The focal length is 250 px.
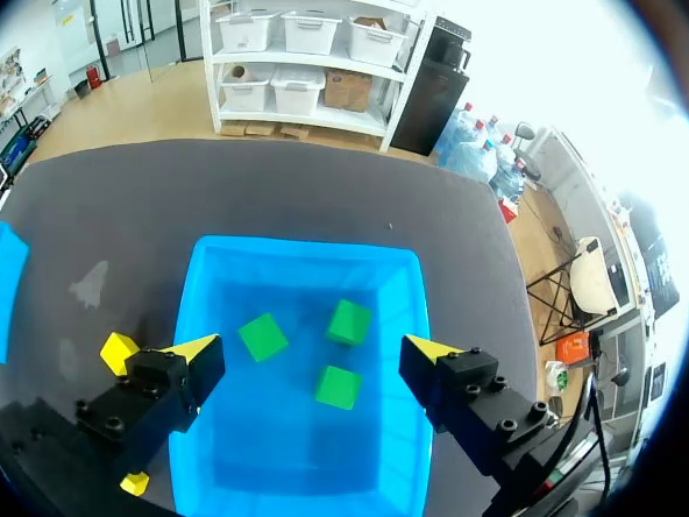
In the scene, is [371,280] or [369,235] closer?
[371,280]

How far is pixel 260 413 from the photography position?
6.60 inches

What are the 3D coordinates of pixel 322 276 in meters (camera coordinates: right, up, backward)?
(-0.018, -0.015, -0.203)

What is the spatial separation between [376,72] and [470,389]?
54.18 inches

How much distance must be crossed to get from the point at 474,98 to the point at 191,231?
7.023 feet

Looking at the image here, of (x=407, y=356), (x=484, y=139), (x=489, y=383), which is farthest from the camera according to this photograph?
(x=484, y=139)

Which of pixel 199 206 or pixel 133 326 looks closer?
pixel 133 326

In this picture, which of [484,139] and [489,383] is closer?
[489,383]

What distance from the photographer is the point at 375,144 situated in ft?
4.814

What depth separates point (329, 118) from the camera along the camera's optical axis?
4.227 feet

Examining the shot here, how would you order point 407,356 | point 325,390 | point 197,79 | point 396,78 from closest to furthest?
1. point 407,356
2. point 325,390
3. point 396,78
4. point 197,79

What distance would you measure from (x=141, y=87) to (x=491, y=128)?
11.080ft

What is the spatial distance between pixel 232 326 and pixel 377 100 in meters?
1.734

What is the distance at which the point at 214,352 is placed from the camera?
0.089 m

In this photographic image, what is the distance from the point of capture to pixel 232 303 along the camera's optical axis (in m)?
0.204

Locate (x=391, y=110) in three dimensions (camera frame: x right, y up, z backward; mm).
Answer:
(310, 906, -1298)

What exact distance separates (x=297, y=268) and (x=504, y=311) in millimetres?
266

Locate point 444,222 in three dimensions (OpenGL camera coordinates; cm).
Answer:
(13.3, 4.6, -30.7)

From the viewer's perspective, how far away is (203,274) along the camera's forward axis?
0.157 m

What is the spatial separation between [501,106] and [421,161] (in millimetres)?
1073

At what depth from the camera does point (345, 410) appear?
0.183 metres

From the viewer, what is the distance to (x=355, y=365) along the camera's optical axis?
20.3 cm

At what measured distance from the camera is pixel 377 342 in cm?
21.5
